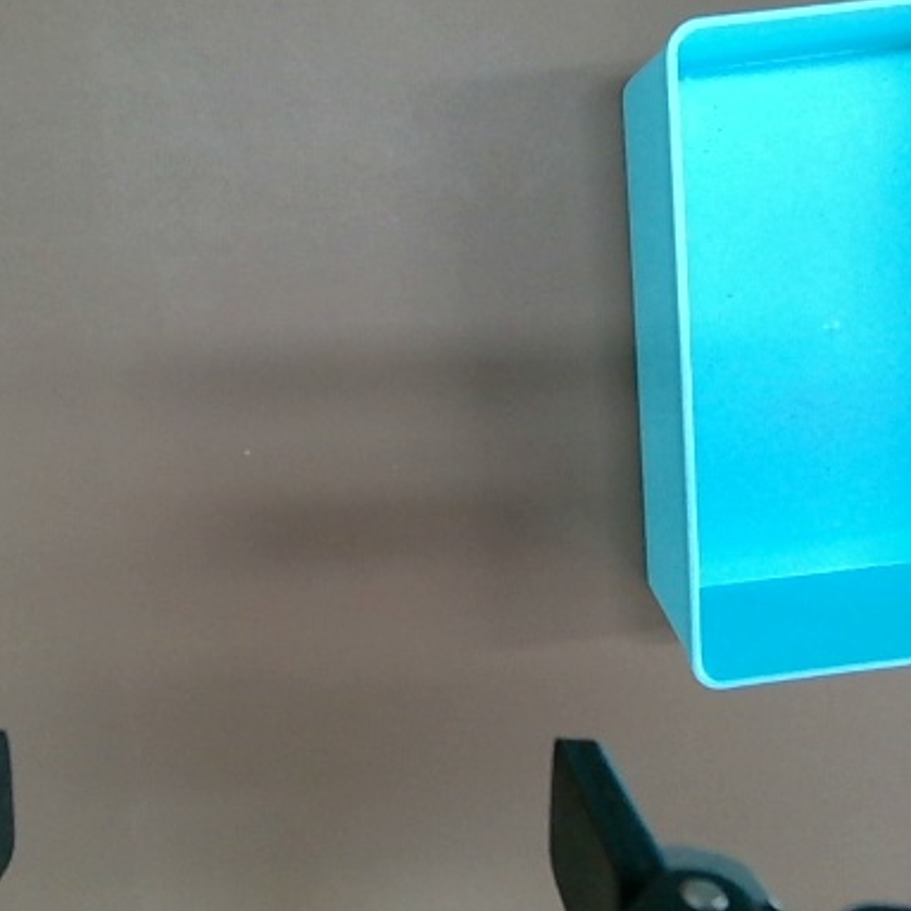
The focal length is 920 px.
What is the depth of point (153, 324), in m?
0.521
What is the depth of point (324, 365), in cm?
52.7
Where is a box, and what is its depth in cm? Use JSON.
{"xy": [871, 179], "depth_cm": 50.6}
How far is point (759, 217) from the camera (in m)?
0.510
